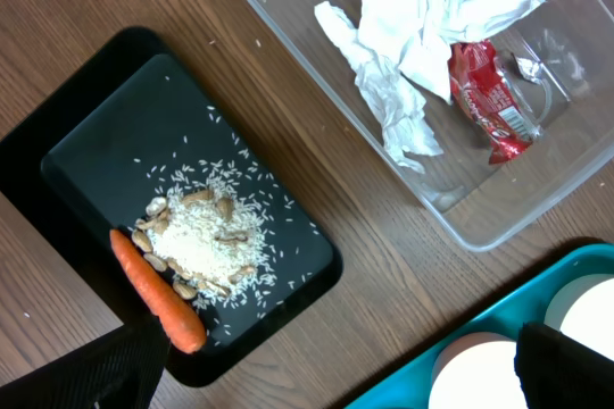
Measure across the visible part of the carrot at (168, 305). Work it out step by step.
Real span ≈ 13.2 cm
Edges: (116, 229), (198, 349)
Span in pixels = √((198 − 116)² + (349 − 229)²) = 145 px
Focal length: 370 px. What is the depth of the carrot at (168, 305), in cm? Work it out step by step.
Depth = focal length × real span ÷ span in pixels = 370 × 13.2 ÷ 145 = 33.7 cm
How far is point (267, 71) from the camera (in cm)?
33.0
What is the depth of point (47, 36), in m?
0.33
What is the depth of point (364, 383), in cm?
36.2
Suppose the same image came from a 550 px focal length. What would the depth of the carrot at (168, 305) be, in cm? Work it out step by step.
Depth = focal length × real span ÷ span in pixels = 550 × 13.2 ÷ 145 = 50.1 cm
